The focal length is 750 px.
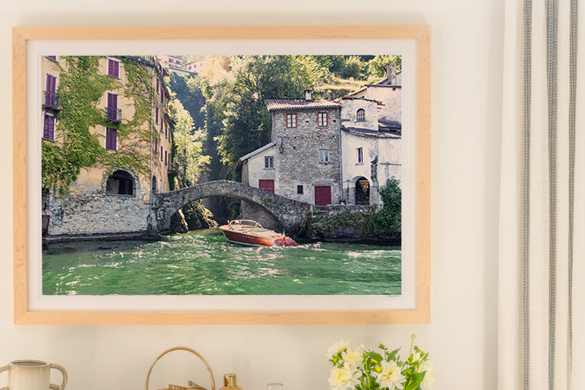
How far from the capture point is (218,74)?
2.46 metres

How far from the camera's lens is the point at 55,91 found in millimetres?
2404

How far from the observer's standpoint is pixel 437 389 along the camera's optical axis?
8.35 feet

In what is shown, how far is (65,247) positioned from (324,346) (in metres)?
0.92

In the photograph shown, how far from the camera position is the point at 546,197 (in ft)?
8.18

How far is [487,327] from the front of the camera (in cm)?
256

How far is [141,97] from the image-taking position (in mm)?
2432

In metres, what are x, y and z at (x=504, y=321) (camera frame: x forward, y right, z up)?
(2.50, 0.67, -0.41)

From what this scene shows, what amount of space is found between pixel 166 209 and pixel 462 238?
0.98 metres

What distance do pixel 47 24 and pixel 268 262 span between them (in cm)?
107

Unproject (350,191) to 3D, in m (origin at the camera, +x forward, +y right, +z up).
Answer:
(2.50, 0.18, 0.01)

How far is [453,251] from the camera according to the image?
2550 mm

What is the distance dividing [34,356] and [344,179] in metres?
1.18

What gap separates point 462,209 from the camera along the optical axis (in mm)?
2555

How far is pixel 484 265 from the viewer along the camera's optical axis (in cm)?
256

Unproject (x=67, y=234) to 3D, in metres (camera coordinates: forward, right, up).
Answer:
(2.41, -0.74, -0.13)

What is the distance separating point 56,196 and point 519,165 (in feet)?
4.91

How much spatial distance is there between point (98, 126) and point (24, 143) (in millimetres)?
245
